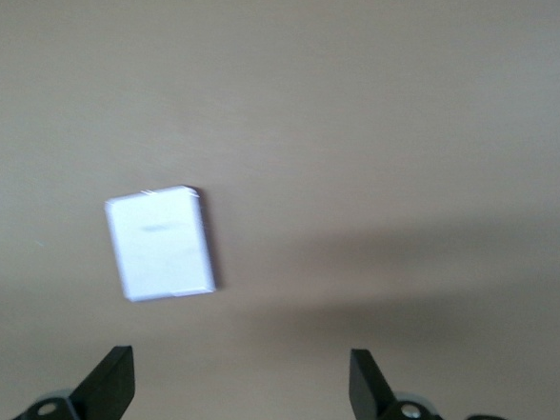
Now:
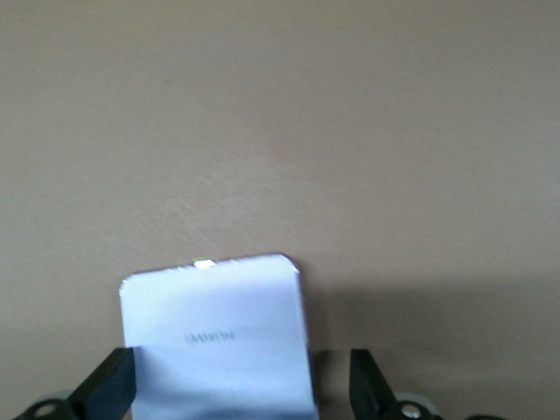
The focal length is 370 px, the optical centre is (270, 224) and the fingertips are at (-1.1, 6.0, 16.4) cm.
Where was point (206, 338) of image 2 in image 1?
[152, 230]
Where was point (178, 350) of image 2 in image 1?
[139, 237]
